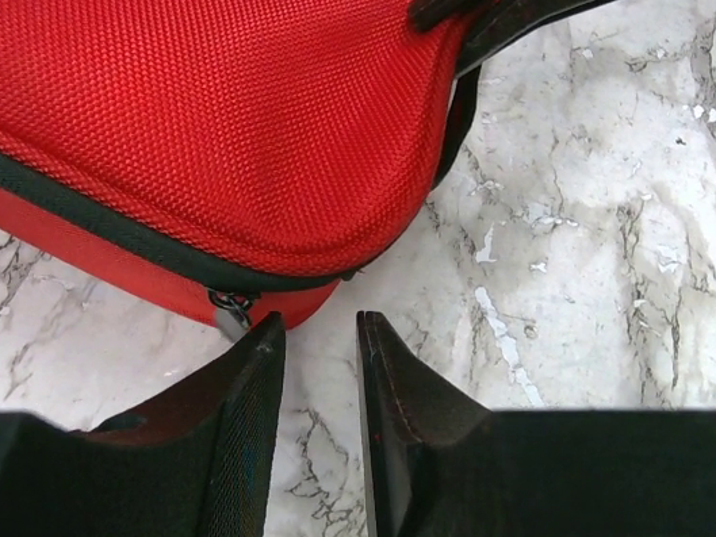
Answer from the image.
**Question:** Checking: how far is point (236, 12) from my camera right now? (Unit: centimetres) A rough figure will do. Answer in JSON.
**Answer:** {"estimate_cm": 14}

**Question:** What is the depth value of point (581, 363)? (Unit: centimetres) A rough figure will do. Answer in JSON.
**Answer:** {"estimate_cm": 23}

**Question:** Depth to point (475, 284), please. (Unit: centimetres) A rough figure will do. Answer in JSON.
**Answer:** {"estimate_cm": 23}

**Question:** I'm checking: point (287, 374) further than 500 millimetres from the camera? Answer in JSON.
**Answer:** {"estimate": false}

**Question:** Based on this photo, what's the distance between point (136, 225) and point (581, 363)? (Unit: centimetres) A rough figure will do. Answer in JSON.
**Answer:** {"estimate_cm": 19}

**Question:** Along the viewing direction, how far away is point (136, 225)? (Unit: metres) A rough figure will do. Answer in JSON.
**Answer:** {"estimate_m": 0.11}

